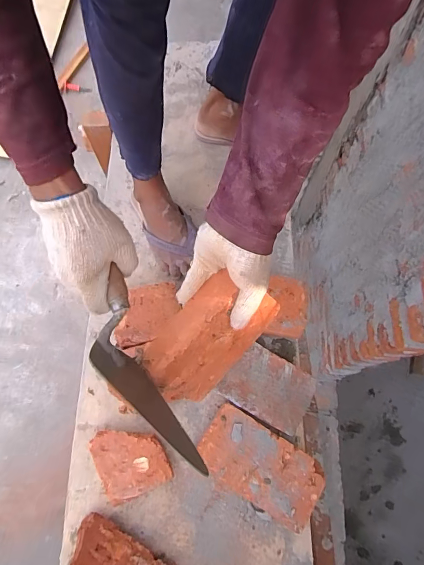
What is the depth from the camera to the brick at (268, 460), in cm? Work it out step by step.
Edge pixels: (205, 432), (318, 501)
Actual size across the line of sight ≈ 21.7 cm
Size in the image = √((318 − 205)² + (501 − 432)²) = 132 px
Focal length ≈ 370 px
Distance = focal length × actual size / size in the image = 370 × 21.7 / 132 = 60.8 cm
